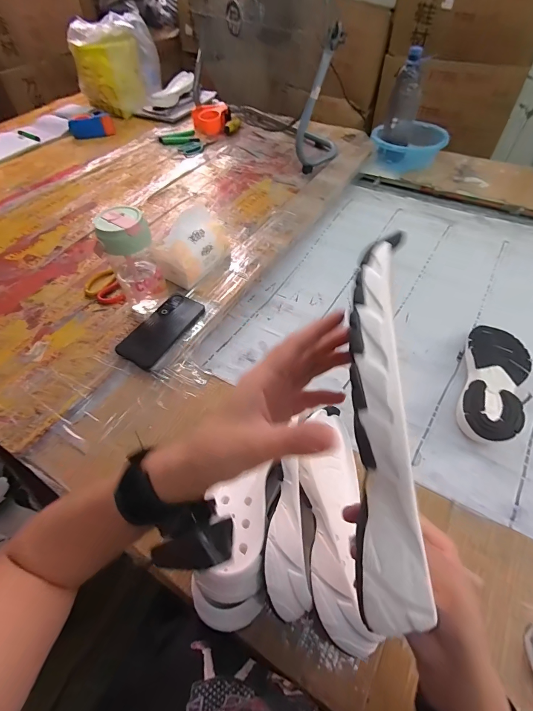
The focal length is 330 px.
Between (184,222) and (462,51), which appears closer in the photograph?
(184,222)

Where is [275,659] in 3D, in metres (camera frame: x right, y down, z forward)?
(0.010, 0.321, 0.349)

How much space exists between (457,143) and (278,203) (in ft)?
4.68

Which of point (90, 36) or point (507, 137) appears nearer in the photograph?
point (90, 36)

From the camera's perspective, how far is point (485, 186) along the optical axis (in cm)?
93.1

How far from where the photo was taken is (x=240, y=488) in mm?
404

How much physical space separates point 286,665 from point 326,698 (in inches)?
1.82

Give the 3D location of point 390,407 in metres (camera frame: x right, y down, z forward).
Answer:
(0.064, 0.027, 0.171)

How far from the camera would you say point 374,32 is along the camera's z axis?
5.269 feet

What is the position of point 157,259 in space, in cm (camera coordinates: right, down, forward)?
(-20.8, -18.3, 63.6)

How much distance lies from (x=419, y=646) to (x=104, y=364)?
55.8 centimetres

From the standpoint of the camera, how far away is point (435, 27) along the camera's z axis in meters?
1.44

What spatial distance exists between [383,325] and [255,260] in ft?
1.92

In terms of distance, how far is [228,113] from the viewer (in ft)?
3.94

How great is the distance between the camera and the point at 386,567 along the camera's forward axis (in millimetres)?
191

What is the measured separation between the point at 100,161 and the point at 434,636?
4.440ft

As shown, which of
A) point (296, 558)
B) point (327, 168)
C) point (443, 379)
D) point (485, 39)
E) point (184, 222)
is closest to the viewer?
point (296, 558)

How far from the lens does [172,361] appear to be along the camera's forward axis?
0.58m

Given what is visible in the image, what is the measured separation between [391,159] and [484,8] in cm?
99.5

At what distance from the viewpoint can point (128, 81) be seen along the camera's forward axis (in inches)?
50.29

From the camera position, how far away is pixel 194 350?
1.986ft

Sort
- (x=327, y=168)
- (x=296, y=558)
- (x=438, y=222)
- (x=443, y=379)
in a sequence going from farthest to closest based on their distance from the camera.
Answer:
1. (x=327, y=168)
2. (x=438, y=222)
3. (x=443, y=379)
4. (x=296, y=558)

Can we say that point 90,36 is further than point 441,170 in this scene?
Yes
